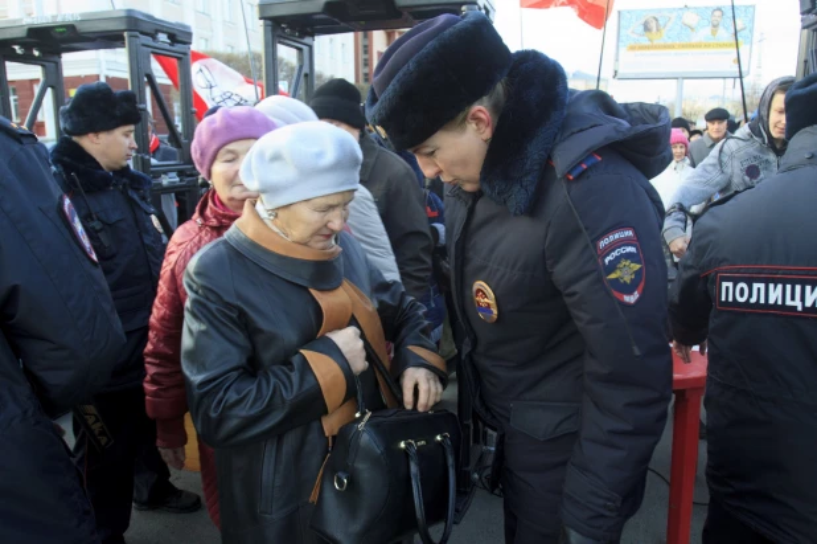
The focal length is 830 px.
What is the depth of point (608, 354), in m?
1.468
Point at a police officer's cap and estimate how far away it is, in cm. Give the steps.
Pixel: (98, 110)
Edge pixels: (60, 117), (136, 103)
Size in pixels = √((136 - 60)² + (117 - 103)²) = 77 px
Real size ≈ 24.8 cm
Distance = focal length · real size / size in pixels = 830 · 24.8 / 77 = 267.3 cm
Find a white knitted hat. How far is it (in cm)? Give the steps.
Pixel: (302, 163)
Edge pixels: (241, 175), (361, 154)
Size in pixels = √((361 - 241)² + (175 - 154)²) = 122 px
Real size ≈ 24.9 cm
Distance = focal length · real size / size in pixels = 830 · 24.9 / 122 = 169.4 cm
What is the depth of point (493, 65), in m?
1.509
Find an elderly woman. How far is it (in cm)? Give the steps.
Pixel: (172, 297)
Edge pixels: (164, 459), (228, 110)
Size in pixels = √((228 - 164)² + (459 - 110)²) = 355 px
Real size ≈ 89.2 cm
Distance = focal length · real size / size in pixels = 830 · 89.2 / 355 = 208.6 cm
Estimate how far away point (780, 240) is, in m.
1.584
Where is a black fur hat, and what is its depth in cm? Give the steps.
Pixel: (435, 76)
Edge pixels: (374, 125), (493, 28)
Size in pixels = √((493 - 374)² + (125 - 28)²) = 154 px
Real size ≈ 27.8 cm
Distance = focal length · real size / size in pixels = 830 · 27.8 / 154 = 149.8 cm
